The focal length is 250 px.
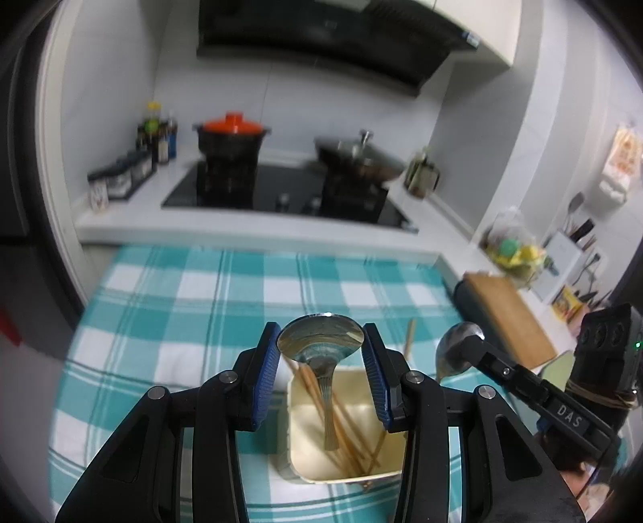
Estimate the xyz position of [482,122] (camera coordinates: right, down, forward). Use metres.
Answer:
(0.621, -0.545, 0.672)

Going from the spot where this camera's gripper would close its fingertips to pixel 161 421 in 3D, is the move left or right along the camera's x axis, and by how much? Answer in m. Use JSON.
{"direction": "left", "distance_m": 0.045}

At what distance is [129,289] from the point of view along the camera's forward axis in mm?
386

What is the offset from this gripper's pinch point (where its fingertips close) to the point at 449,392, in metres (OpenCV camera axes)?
(0.045, 0.009, -0.062)

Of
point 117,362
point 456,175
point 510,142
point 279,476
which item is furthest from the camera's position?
point 456,175

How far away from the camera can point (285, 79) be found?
2.489ft

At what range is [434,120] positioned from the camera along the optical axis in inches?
36.74

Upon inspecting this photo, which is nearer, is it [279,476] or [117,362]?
[279,476]

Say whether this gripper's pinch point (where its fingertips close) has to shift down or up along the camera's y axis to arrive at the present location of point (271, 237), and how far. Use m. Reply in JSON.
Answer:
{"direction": "up", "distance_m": 0.100}

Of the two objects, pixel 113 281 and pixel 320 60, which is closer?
pixel 113 281

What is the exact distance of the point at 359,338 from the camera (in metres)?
0.10

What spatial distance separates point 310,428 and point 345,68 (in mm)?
1062

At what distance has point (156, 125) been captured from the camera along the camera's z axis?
65.0 centimetres

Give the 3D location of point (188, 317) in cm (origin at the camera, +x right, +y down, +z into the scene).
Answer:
(-23.0, 9.0, 38.5)

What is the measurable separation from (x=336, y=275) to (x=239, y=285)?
21.9cm

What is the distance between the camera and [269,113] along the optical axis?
0.84 meters

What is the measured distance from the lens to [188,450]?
174 millimetres

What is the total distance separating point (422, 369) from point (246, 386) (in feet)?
1.40

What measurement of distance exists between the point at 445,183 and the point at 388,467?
3.362ft

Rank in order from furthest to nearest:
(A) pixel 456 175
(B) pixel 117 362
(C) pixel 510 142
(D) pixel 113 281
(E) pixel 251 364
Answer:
1. (A) pixel 456 175
2. (C) pixel 510 142
3. (D) pixel 113 281
4. (B) pixel 117 362
5. (E) pixel 251 364

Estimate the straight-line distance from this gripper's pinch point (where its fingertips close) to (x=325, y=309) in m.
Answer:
0.35

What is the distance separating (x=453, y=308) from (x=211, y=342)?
0.57m

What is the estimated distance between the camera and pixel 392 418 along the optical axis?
6.3cm

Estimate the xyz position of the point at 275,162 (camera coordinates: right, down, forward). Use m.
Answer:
(-0.178, -0.426, 0.945)

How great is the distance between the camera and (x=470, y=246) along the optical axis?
776mm

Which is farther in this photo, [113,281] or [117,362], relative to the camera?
[113,281]

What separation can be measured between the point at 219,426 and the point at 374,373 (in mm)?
59
